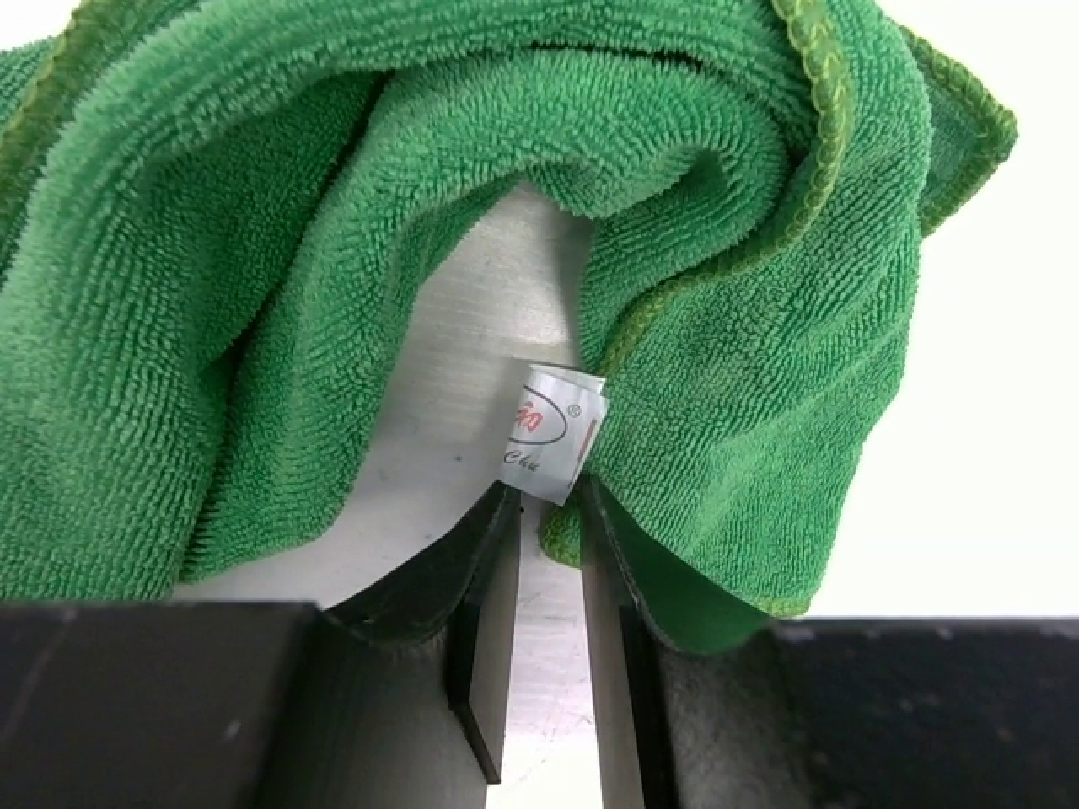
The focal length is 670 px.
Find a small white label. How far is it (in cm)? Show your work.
Position in the image: (560, 417)
Opposite edges: (536, 494), (573, 371)
Apparent span = sqrt((573 - 536)**2 + (494 - 371)**2) = 128 px
Actual span ~ 2.9 cm
Depth = focal length * actual span / apparent span = 670 * 2.9 / 128 = 15.2 cm
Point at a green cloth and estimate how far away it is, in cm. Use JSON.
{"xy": [241, 177], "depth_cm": 7.3}
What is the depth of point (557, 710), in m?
0.175
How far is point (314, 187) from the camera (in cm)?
8.0
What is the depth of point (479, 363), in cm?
13.8
